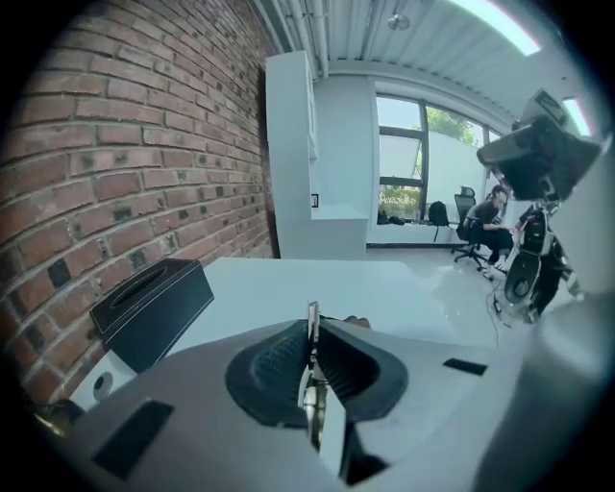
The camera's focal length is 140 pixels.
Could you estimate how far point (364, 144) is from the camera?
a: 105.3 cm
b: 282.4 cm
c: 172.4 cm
c
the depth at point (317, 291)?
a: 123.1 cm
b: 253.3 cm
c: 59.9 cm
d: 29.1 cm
d
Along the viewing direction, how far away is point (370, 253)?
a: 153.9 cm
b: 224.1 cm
b
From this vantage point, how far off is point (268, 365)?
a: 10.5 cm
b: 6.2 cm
b
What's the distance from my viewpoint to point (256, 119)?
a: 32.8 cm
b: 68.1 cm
b
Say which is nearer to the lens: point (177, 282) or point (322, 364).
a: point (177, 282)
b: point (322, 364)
b
